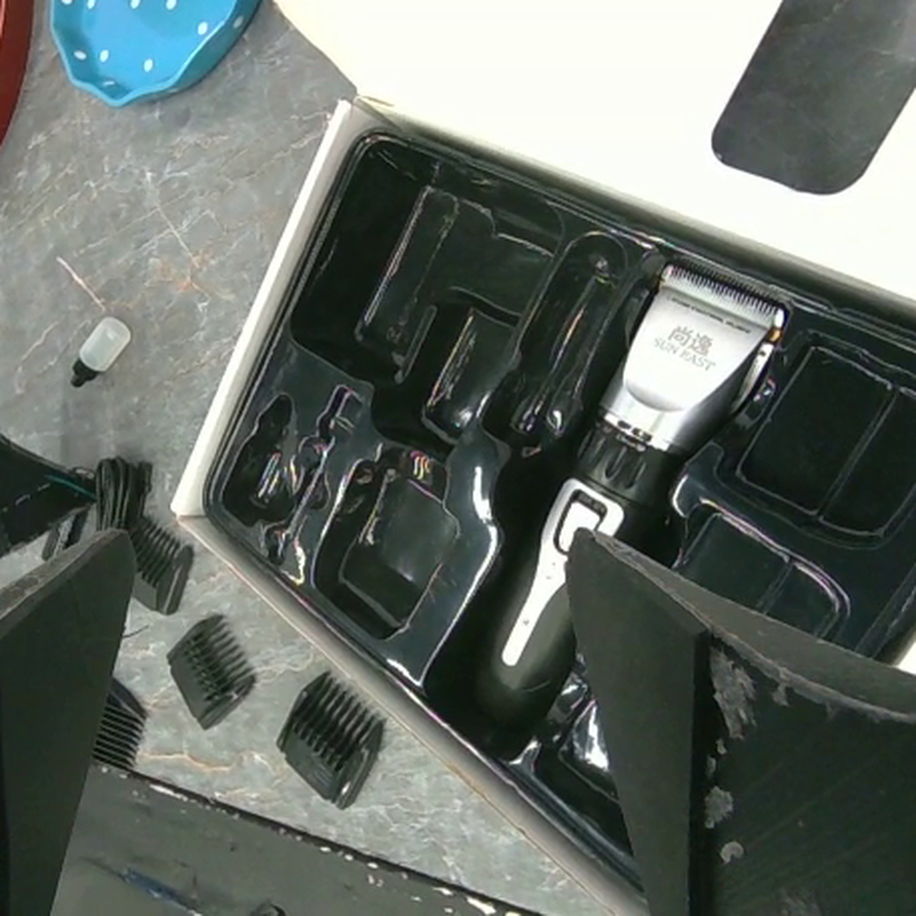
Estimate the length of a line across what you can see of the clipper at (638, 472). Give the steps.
True size ~ 17.4 cm
Endpoints: (517, 721), (733, 280)
Size in pixels = sqrt((733 - 517)**2 + (721 - 280)**2) = 491 px
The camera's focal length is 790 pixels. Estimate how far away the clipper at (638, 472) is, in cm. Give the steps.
Depth = focal length * true size / size in pixels = 790 * 17.4 / 491 = 28.0 cm
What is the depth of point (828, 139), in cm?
27.6
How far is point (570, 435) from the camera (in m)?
0.281
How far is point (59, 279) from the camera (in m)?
0.542
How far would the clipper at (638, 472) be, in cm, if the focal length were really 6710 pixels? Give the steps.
Depth = focal length * true size / size in pixels = 6710 * 17.4 / 491 = 237.8 cm
